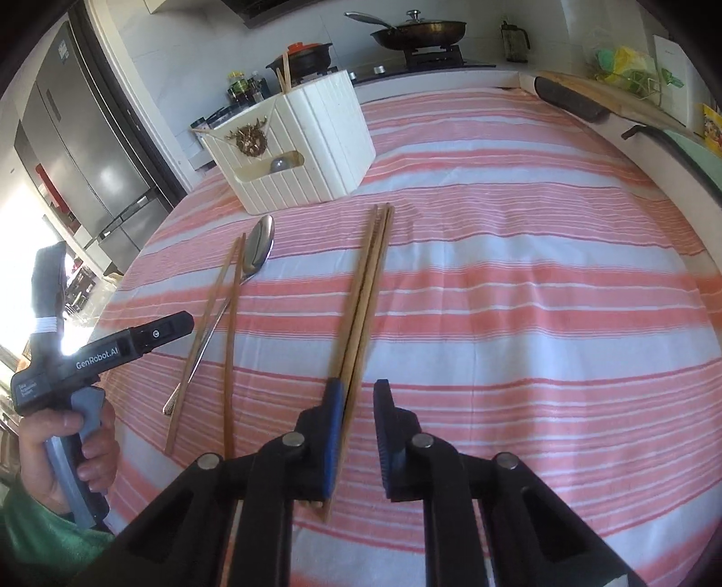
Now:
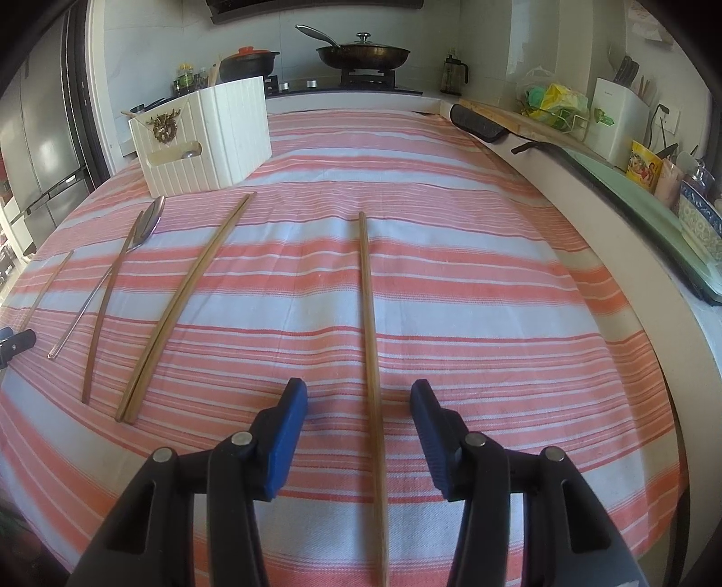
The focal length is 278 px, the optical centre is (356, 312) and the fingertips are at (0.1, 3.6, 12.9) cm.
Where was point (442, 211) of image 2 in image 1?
[586, 220]
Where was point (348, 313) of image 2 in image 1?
[540, 362]
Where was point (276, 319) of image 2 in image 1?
[463, 372]
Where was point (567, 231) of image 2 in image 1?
[685, 230]
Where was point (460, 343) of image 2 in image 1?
[629, 383]
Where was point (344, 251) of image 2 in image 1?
[516, 281]
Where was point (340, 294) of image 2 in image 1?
[526, 339]
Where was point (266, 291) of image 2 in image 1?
[443, 337]
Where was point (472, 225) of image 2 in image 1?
[615, 236]
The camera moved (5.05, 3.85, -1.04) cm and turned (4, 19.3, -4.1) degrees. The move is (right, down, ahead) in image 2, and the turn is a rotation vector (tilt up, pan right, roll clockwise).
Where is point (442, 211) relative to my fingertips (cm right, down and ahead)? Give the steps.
Same point in image 1: (586, 220)
Lens distortion: too large to triangulate
Depth by eye ≈ 22.5 cm
Right of the camera ≈ 7.6 cm
Down from the camera ≈ -8.8 cm
From the fingertips = (right, down, depth) - fingertips = (7.6, -8.8, 22.5) - (0.1, 3.6, 12.9) = (7.5, -12.4, 9.6) cm
Between the fingers? no
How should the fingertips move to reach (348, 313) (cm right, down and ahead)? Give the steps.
Same point in image 1: (540, 362)
Lens distortion: too large to triangulate
Depth by eye ≈ 15.2 cm
Right of the camera = (x - centre x) × depth / focal length = (348 - 356) × 15.2 / 278 = -0.4 cm
Down from the camera = (y - centre y) × depth / focal length = (313 - 312) × 15.2 / 278 = 0.1 cm
From the fingertips = (right, down, depth) - fingertips = (-0.4, 0.1, 15.2) - (0.1, 3.6, 12.9) = (-0.5, -3.5, 2.3) cm
Between the fingers? no
